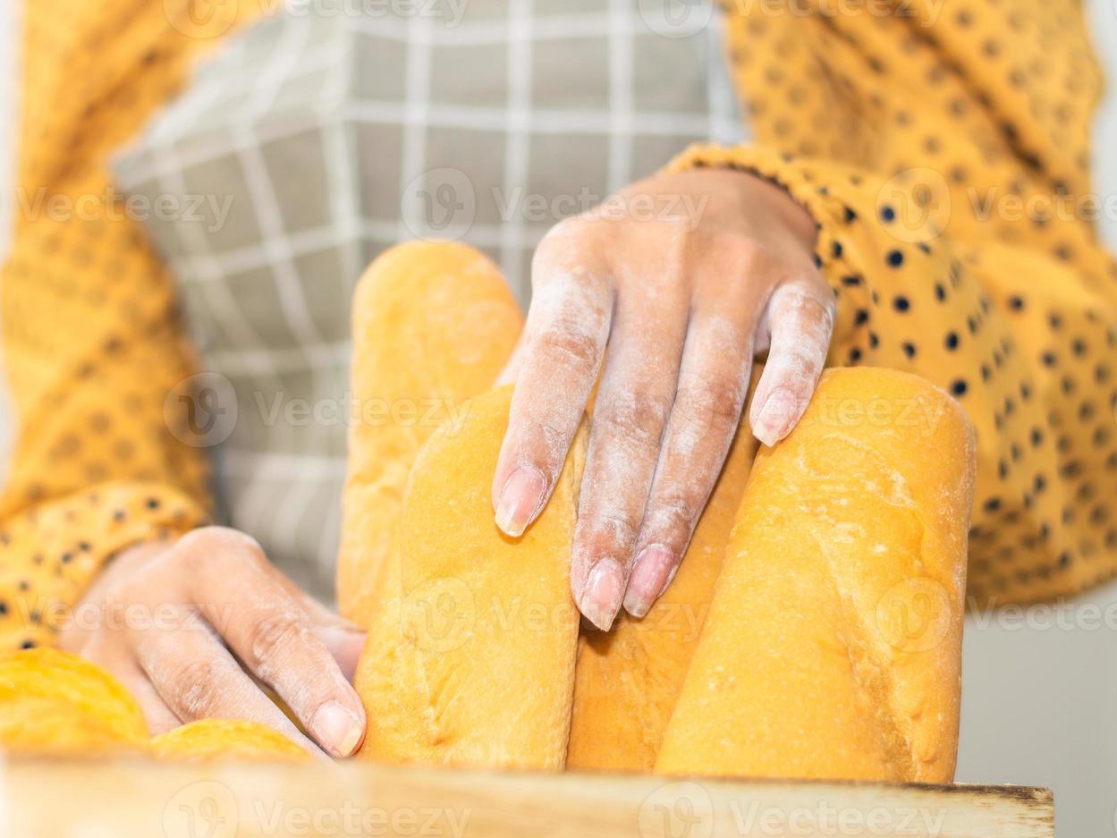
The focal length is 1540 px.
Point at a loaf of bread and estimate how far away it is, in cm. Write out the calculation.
Location: (841, 596)
Opposite edges: (782, 774), (911, 376)
Size in the image = sqrt((911 - 782)^2 + (774 - 376)^2) = 418 px
True size ≈ 15.5 cm
Depth = focal length * true size / size in the image = 1540 * 15.5 / 418 = 57.1 cm
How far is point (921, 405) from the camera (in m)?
0.601
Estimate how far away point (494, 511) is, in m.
0.599
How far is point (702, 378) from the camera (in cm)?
63.5
